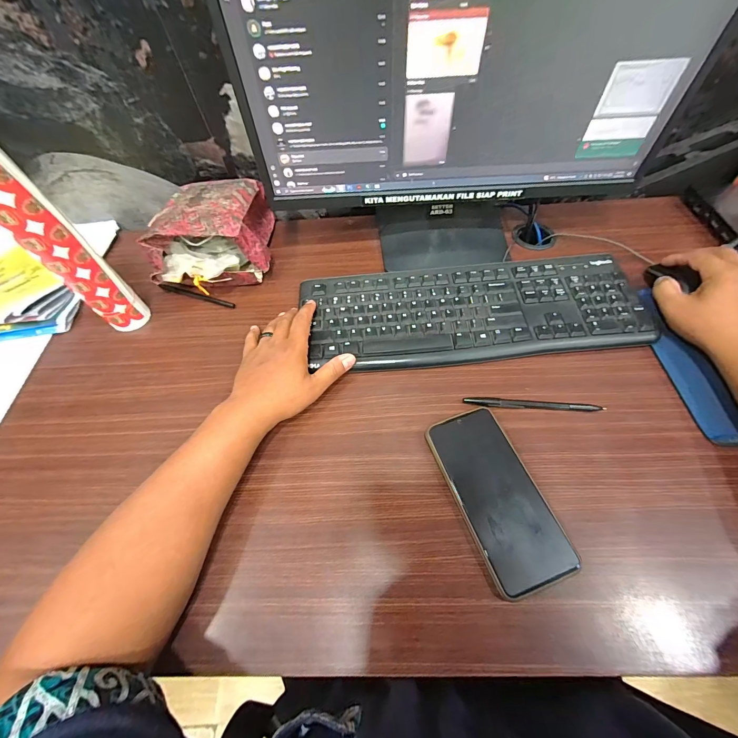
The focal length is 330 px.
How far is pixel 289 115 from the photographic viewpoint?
1.220 feet

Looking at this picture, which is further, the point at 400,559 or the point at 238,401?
the point at 238,401

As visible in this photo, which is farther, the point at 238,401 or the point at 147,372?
the point at 147,372

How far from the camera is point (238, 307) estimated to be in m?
0.477

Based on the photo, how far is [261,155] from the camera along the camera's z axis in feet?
1.335

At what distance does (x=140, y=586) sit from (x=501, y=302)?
1.508ft

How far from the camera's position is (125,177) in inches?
20.81

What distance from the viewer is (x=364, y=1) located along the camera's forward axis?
0.300 metres

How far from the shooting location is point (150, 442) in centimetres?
38.0

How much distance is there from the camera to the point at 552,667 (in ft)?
0.863

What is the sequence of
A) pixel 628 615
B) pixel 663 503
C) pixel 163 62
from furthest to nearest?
pixel 163 62, pixel 663 503, pixel 628 615

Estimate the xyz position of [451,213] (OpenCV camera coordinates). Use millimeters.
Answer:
(130, -244, 517)

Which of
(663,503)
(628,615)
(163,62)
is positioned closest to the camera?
(628,615)

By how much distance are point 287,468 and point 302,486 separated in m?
0.026

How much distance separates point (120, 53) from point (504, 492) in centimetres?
67.3

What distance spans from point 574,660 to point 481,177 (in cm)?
51.5

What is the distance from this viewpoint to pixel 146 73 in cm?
42.0

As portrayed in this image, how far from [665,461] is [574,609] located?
17.7 cm

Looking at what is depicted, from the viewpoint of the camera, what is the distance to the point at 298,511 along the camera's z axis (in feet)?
1.093

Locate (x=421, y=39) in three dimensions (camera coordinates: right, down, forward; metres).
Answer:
(0.051, -0.324, 0.322)

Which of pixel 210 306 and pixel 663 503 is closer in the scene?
pixel 663 503

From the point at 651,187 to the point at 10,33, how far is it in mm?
934

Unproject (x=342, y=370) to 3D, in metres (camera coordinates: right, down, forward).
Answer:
(-0.031, 0.002, 0.389)
